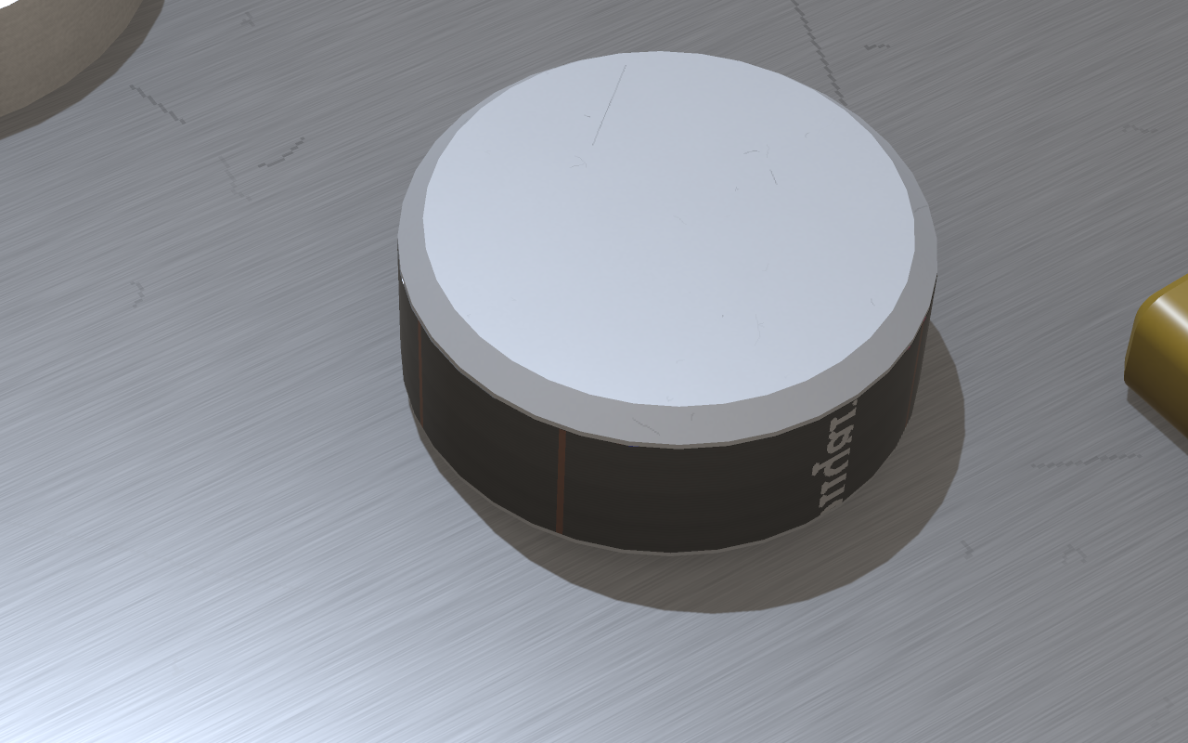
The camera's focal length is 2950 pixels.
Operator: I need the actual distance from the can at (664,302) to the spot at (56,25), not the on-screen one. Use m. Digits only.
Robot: 0.134
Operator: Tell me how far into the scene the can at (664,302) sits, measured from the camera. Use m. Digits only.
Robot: 0.450
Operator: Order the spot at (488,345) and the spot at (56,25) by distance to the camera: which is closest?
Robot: spot at (488,345)
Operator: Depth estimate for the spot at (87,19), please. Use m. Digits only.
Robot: 0.524
